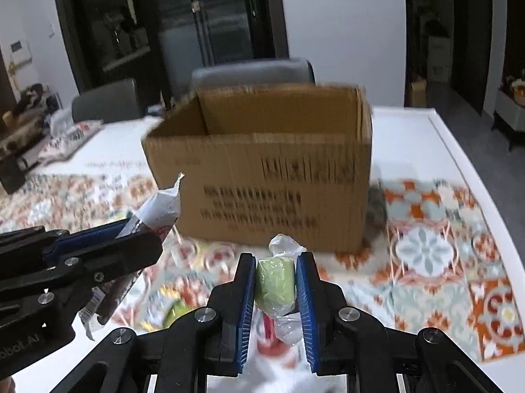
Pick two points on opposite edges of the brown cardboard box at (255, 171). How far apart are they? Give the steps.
Real size ≈ 19.9 cm
Edge pixels: (252, 244), (259, 87)
Size in pixels = √((259 - 252)² + (244 - 87)²) = 157 px
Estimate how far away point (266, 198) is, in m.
0.27
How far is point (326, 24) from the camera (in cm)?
116.1
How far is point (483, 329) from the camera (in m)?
0.20
